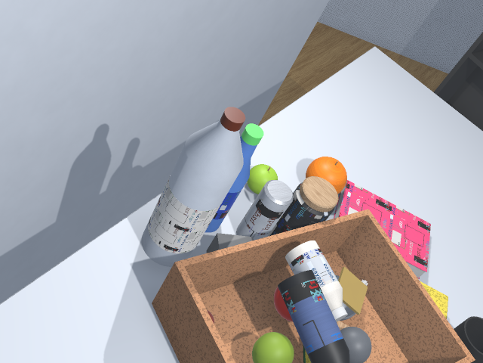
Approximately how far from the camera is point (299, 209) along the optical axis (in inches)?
40.90

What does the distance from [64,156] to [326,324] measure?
577mm

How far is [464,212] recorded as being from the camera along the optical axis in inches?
55.35

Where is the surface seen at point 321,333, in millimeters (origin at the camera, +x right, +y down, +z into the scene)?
(112, 213, 866)

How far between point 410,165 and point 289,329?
600 millimetres

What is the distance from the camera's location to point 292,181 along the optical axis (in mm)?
1250

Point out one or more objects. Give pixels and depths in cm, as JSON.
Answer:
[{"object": "jar", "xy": [308, 205], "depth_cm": 102.6}]

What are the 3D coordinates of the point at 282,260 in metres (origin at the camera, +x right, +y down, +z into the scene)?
(0.071, 0.136, 1.060)

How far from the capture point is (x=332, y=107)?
1470 millimetres

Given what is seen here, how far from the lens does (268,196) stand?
3.302 feet

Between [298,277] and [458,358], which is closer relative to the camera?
[298,277]

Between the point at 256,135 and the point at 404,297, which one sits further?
the point at 404,297

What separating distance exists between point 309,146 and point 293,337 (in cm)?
47.5

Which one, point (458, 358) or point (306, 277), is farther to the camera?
point (458, 358)

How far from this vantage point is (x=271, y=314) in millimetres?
1019

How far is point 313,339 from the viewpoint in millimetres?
867

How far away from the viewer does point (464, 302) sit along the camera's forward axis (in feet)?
3.99

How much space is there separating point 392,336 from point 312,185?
1.008ft
